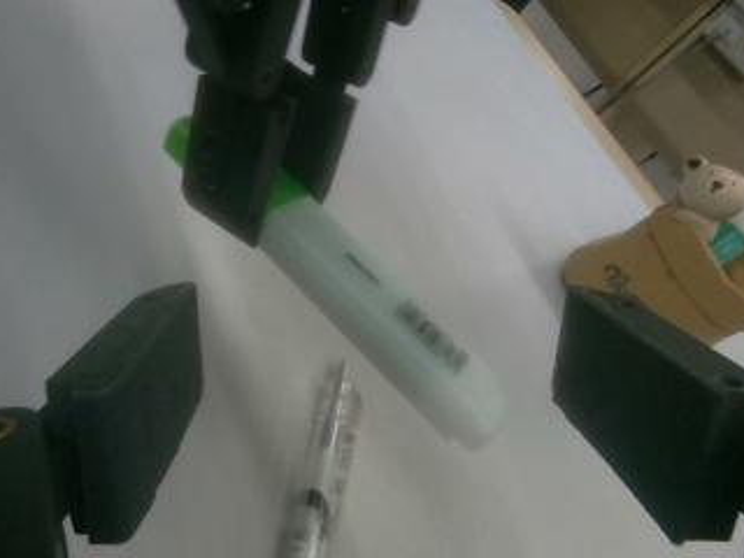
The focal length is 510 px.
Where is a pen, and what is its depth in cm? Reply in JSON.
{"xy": [333, 440], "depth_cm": 18.4}
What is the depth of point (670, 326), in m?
0.081
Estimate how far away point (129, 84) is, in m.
0.233
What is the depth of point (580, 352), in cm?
9.2
